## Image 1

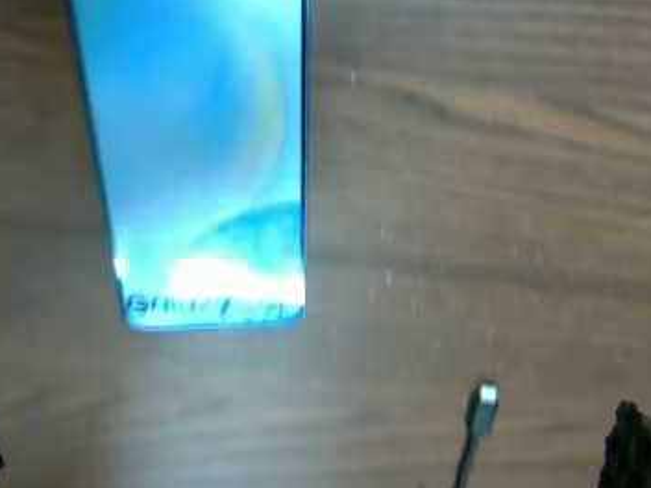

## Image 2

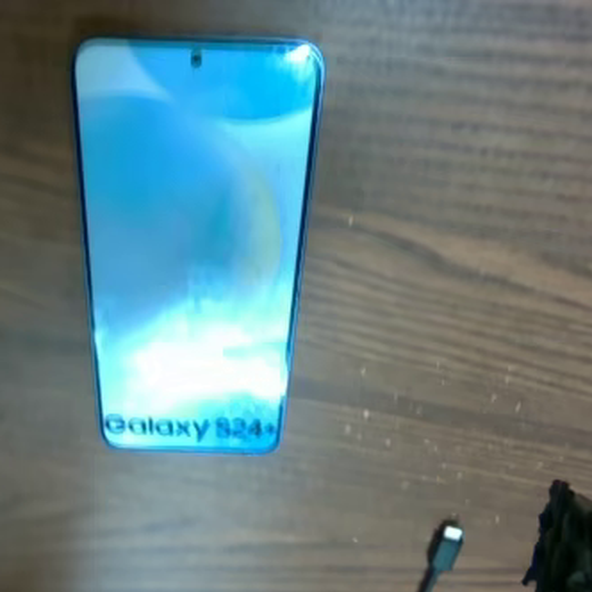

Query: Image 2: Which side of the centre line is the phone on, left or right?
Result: left
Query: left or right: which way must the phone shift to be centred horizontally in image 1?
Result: right
